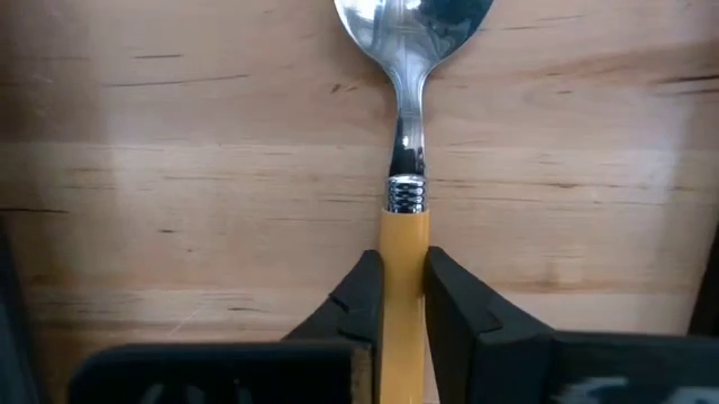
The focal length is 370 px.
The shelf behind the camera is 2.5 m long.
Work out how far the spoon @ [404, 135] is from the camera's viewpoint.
Roughly 3.9 in

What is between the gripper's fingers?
A spoon's yellow handle

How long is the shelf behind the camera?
2.5 m

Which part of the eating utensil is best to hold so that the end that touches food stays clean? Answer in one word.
Handle

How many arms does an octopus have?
An octopus has eight arms.

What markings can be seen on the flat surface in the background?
It has wood grain with scattered dark streaks.

